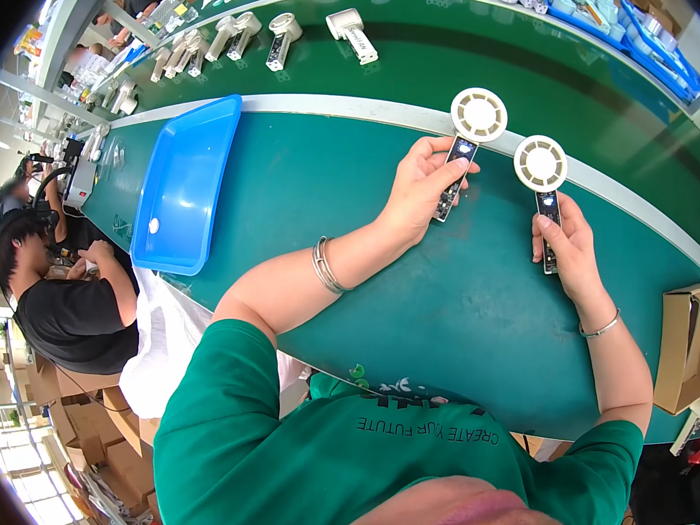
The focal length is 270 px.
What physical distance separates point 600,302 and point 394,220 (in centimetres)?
25.4

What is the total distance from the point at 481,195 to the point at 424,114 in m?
0.14

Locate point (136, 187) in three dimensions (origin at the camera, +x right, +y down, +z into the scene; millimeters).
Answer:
(-568, -197, 528)

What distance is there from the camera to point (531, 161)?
0.695ft

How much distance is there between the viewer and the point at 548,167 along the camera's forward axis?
0.671 ft

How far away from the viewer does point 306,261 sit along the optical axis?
0.30 meters

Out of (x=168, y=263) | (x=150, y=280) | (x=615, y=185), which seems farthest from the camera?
(x=150, y=280)

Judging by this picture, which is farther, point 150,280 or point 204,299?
point 150,280

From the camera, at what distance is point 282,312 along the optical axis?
296 mm

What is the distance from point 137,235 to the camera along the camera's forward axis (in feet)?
1.47

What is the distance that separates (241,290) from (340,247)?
0.421 feet

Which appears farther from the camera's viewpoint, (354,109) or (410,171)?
(354,109)

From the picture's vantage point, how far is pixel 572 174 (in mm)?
260

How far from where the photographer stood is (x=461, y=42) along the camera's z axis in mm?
1110

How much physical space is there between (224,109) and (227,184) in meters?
0.15

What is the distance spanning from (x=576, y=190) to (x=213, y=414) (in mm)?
464

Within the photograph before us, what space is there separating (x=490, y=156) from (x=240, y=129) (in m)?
0.42

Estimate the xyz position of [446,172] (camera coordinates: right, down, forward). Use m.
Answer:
(0.093, -0.089, 0.245)

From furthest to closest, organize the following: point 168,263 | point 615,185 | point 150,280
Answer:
point 150,280 > point 168,263 > point 615,185

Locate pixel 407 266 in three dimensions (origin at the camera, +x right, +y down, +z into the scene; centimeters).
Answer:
(6.9, 0.5, 32.2)

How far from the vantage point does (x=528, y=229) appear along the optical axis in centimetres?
28.2

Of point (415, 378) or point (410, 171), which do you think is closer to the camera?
point (410, 171)

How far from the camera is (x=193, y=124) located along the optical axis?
0.45 metres
